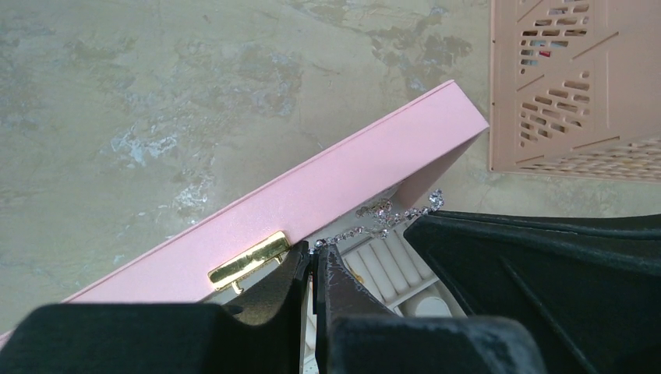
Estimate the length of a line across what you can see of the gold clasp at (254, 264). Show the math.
Physical span ≈ 3.1 cm
Edges: (215, 288), (288, 244)
Span in the image = √((288 − 215)² + (288 − 244)²) = 85 px
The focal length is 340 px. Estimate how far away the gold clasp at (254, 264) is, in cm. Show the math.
Distance from the camera = focal length × physical span / span in the image = 340 × 3.1 / 85 = 12.4 cm
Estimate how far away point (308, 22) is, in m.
0.39
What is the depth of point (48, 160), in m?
0.35
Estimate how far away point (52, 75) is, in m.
0.35
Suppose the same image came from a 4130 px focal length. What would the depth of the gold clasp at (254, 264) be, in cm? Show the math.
Distance from the camera = focal length × physical span / span in the image = 4130 × 3.1 / 85 = 150.6 cm
